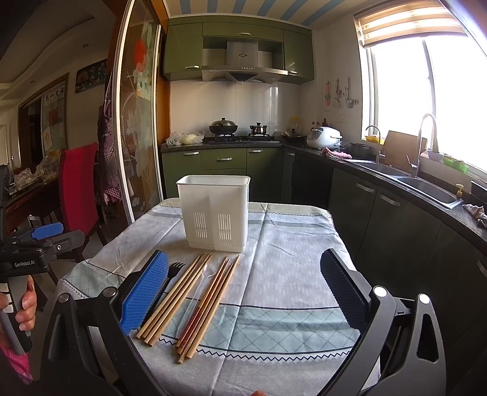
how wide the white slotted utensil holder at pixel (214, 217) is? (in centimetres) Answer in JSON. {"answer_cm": 13.8}
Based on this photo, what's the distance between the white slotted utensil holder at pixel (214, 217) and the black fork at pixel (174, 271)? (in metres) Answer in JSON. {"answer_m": 0.137}
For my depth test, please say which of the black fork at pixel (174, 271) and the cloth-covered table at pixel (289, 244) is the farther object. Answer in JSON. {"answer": "cloth-covered table"}
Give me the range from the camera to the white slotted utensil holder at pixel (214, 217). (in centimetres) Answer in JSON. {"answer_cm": 37.1}
